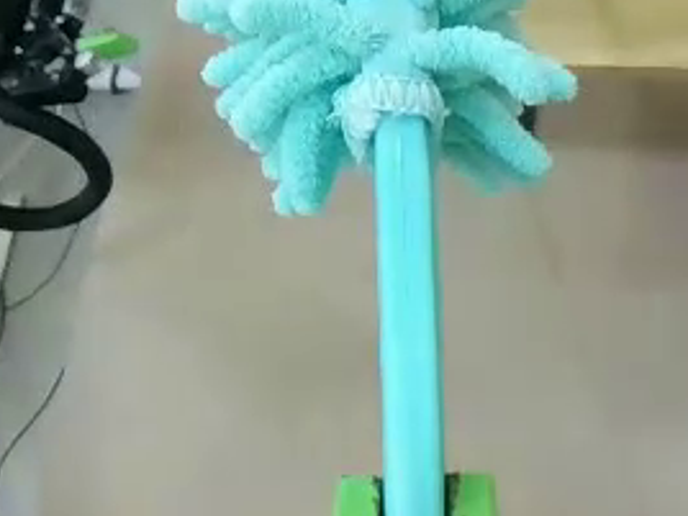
(1) Depth reading at the spot at (468, 8)? Answer in cm.
Solution: about 15.3 cm
(2) Depth reading at the spot at (73, 468)? Answer in cm.
Solution: about 85.7 cm
(3) the camera and the spot at (227, 145) more than 61 cm apart? (yes/no)
Solution: yes
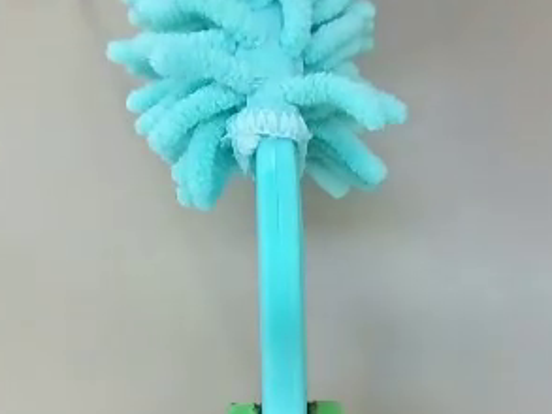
(4) Depth reading at the spot at (304, 49)? Answer in cm.
Solution: about 15.4 cm
(5) Depth reading at the teal duster seen at (243, 4)? Answer in cm.
Solution: about 15.3 cm
(6) the camera and the spot at (221, 224) more than 70 cm apart? (yes/no)
Solution: no
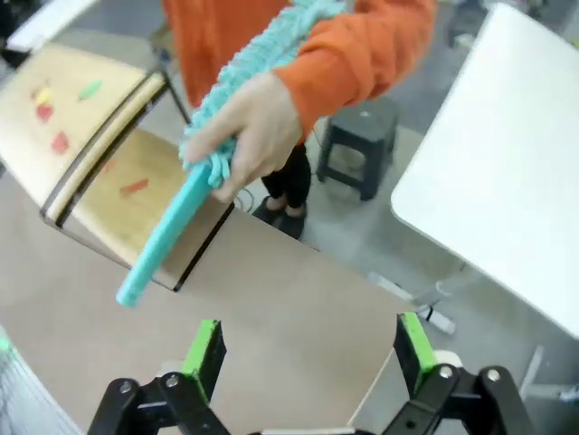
(7) Depth reading at the spot at (200, 285)? Answer in cm.
Solution: about 61.6 cm
(8) Depth reading at the spot at (310, 200)? Answer in cm.
Solution: about 157.3 cm
(9) the camera and the shelf seen at (90, 126) more than 70 cm apart? (yes/no)
Solution: no
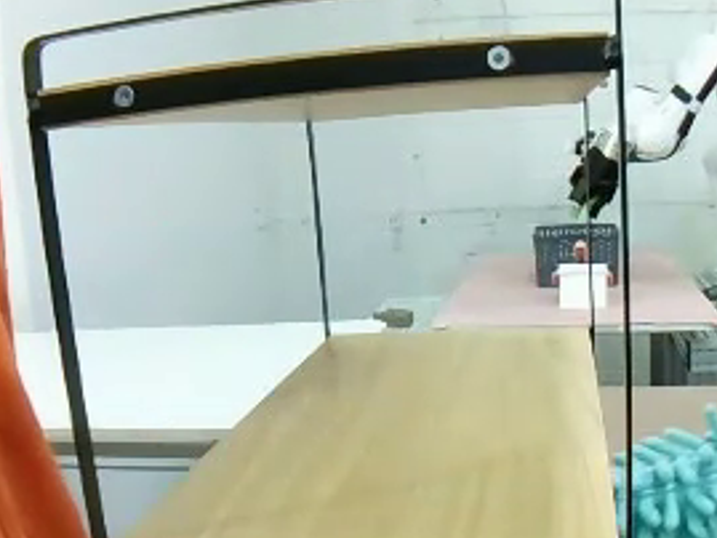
(10) Depth reading at the spot at (494, 427)? Answer in cm.
Solution: about 47.4 cm
(11) Depth reading at the spot at (681, 102)? Answer in cm.
Solution: about 193.3 cm
(12) the camera and the spot at (342, 225) more than 240 cm apart? (yes/no)
Solution: yes
